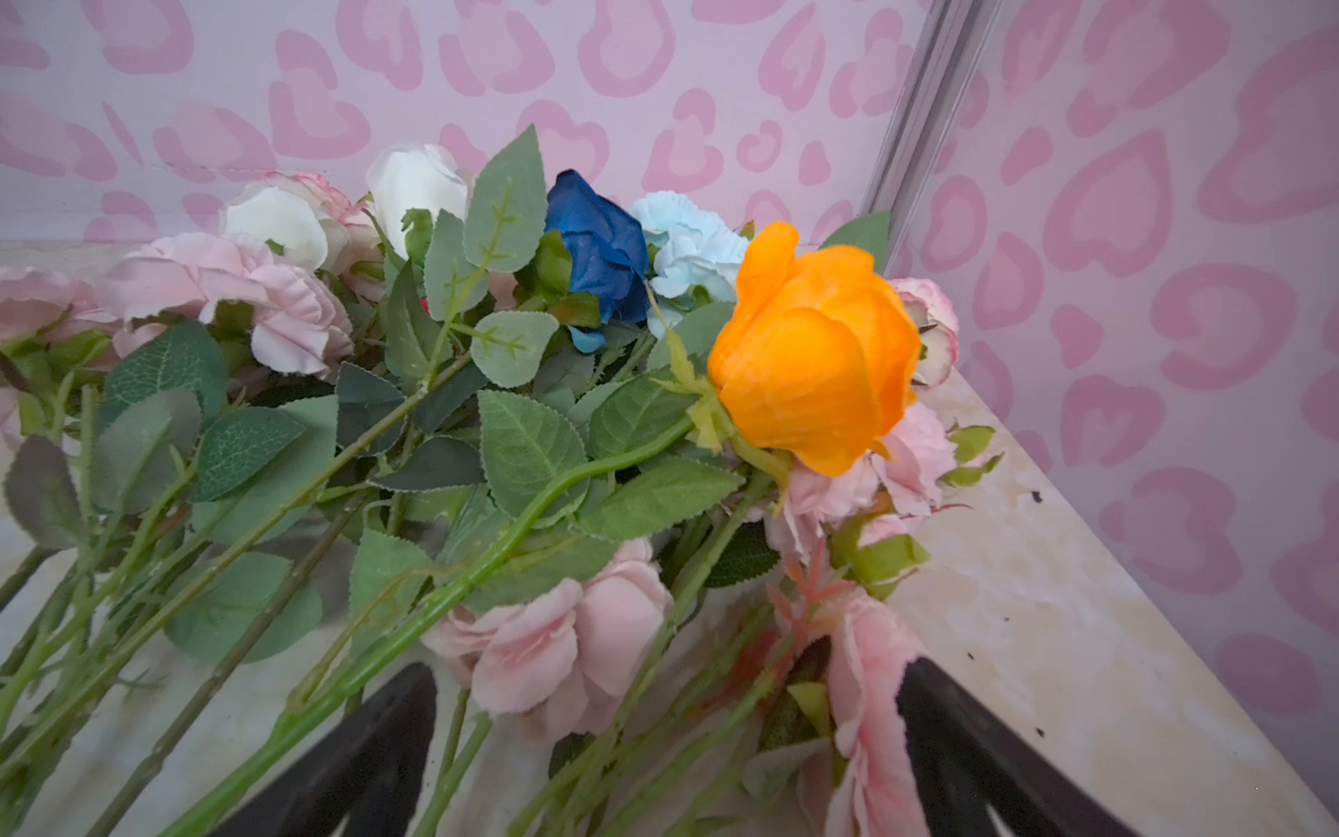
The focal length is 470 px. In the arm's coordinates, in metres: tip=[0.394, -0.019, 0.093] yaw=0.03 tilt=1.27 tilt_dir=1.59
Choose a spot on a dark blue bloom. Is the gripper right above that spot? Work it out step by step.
Dark blue bloom: pixel (602, 234)
Where the gripper would land: (647, 769)
Gap right in the picture: about -0.025 m
Gap up in the picture: about 0.156 m
Picture right, in the arm's axes = (cos(yaw), sin(yaw)) = (cos(0.03), sin(0.03)) = (1.000, 0.030)
Picture up, in the arm's axes = (-sin(yaw), cos(yaw)) = (-0.030, 1.000)
Move = gap right * picture right + gap up * picture up = -0.025 * (1.000, 0.030) + 0.156 * (-0.030, 1.000) = (-0.030, 0.155) m
Target = tip + move = (0.394, -0.019) + (-0.030, 0.155) = (0.364, 0.136) m
Length of the move = sqrt((-0.030)^2 + 0.155^2) = 0.158 m
Lined up (within 0.02 m)? 0.158 >= 0.02, so no
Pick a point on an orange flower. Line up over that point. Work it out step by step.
Orange flower: pixel (816, 356)
Where the gripper would land: (647, 769)
Gap right in the picture: about 0.038 m
Gap up in the picture: about 0.064 m
Picture right, in the arm's axes = (cos(yaw), sin(yaw)) = (cos(0.03), sin(0.03)) = (1.000, 0.030)
Picture up, in the arm's axes = (-sin(yaw), cos(yaw)) = (-0.030, 1.000)
Move = gap right * picture right + gap up * picture up = 0.038 * (1.000, 0.030) + 0.064 * (-0.030, 1.000) = (0.036, 0.065) m
Target = tip + move = (0.394, -0.019) + (0.036, 0.065) = (0.430, 0.046) m
Length of the move = sqrt(0.036^2 + 0.065^2) = 0.074 m
Lined up to begin with (within 0.02 m)? 0.074 >= 0.02, so no
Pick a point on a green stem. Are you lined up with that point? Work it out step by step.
Green stem: pixel (374, 660)
Where the gripper would land: (647, 769)
Gap right in the picture: about -0.079 m
Gap up in the picture: about 0.019 m
Picture right, in the arm's axes = (cos(yaw), sin(yaw)) = (cos(0.03), sin(0.03)) = (1.000, 0.030)
Picture up, in the arm's axes = (-sin(yaw), cos(yaw)) = (-0.030, 1.000)
Move = gap right * picture right + gap up * picture up = -0.079 * (1.000, 0.030) + 0.019 * (-0.030, 1.000) = (-0.080, 0.017) m
Target = tip + move = (0.394, -0.019) + (-0.080, 0.017) = (0.314, -0.002) m
Length of the move = sqrt((-0.080)^2 + 0.017^2) = 0.082 m
Lined up (within 0.02 m)? 0.082 >= 0.02, so no
